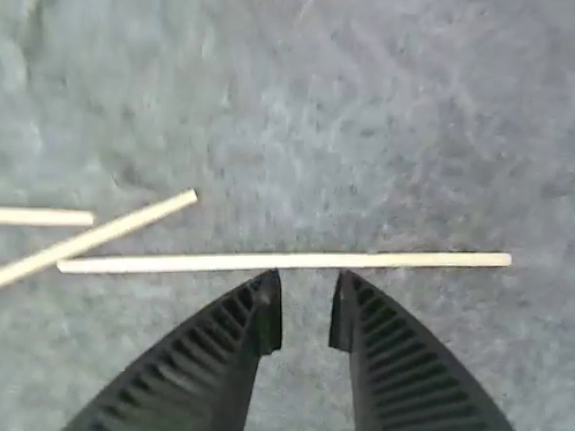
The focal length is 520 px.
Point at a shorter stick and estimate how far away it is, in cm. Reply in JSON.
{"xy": [251, 262], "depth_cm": 22.4}
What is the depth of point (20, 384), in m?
0.22
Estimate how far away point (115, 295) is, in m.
0.22
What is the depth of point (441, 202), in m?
0.24
